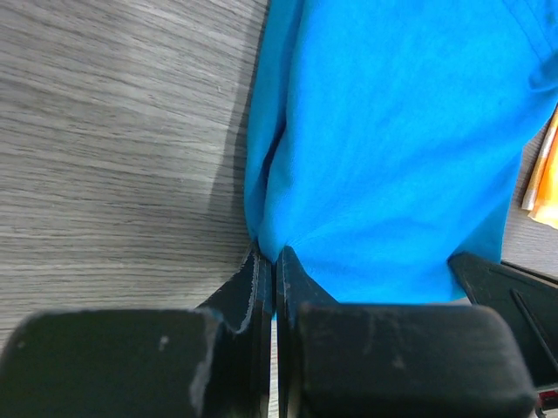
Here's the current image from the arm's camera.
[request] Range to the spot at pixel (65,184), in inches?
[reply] 4.2 inches
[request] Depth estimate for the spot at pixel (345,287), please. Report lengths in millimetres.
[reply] 180 millimetres
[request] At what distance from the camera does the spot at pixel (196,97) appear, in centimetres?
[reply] 12.0 centimetres
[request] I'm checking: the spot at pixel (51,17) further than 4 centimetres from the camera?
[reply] yes
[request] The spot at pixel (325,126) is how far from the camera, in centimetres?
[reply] 14.3 centimetres
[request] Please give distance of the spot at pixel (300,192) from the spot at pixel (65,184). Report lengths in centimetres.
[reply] 8.4 centimetres
